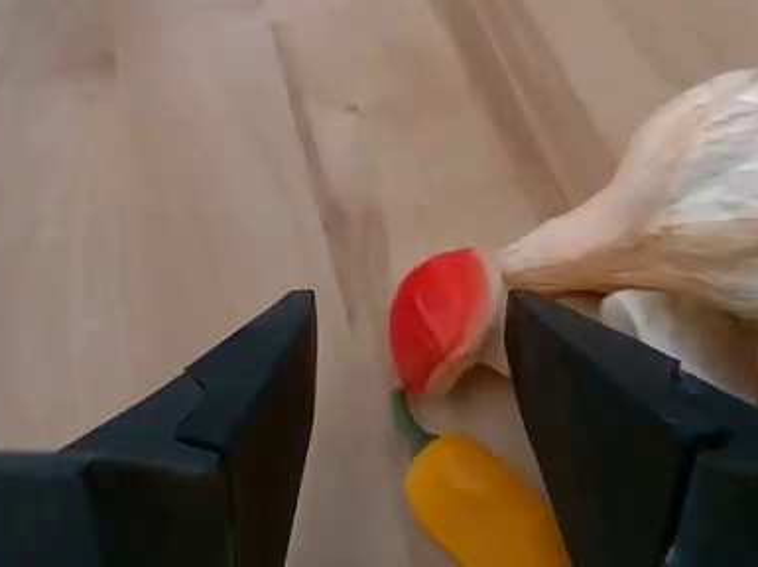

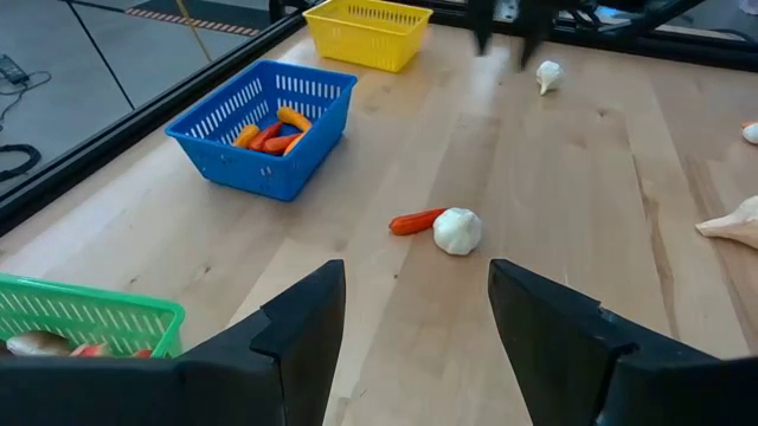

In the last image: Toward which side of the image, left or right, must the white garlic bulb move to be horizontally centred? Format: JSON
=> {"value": "left"}
